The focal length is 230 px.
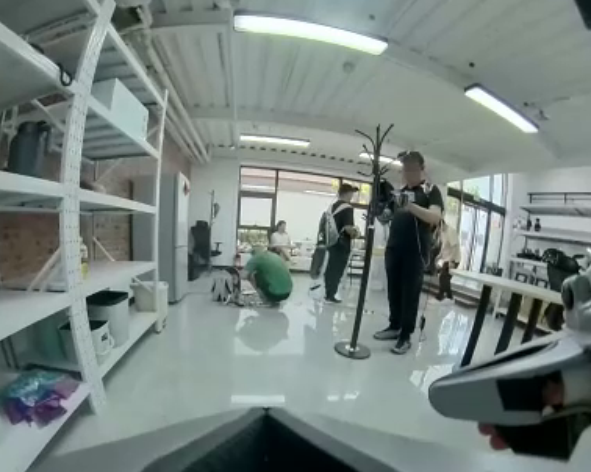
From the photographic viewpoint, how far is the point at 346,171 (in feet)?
17.733

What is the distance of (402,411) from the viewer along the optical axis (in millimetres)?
964

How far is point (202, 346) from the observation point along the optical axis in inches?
57.92

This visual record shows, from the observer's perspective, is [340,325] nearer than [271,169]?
Yes

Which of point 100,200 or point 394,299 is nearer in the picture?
point 100,200

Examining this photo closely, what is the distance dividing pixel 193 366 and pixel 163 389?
27.9cm

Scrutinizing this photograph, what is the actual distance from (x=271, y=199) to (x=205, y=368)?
164.90 inches

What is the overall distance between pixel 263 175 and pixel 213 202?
1.228m

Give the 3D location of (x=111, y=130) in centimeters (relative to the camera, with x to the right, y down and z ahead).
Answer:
(-95.6, -63.3, 106.9)

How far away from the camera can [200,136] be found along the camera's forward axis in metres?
4.425

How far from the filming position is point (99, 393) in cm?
67.9

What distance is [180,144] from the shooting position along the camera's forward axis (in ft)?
12.906

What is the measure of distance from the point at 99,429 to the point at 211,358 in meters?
0.820

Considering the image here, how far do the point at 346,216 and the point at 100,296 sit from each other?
2.811m

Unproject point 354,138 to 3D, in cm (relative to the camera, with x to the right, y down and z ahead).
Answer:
(99.2, -166.7, 405.1)

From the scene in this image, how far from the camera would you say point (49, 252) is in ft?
3.514

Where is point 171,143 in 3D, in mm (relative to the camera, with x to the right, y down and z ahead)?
(-1968, -1614, 3612)

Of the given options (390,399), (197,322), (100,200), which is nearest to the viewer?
(100,200)

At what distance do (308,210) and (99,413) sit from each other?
4868 mm

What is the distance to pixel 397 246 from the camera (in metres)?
1.974

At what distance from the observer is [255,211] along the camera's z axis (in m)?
5.037

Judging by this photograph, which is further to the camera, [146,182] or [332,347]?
[146,182]

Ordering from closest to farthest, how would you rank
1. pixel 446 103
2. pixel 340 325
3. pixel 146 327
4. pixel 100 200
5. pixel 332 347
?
pixel 100 200 < pixel 146 327 < pixel 332 347 < pixel 340 325 < pixel 446 103
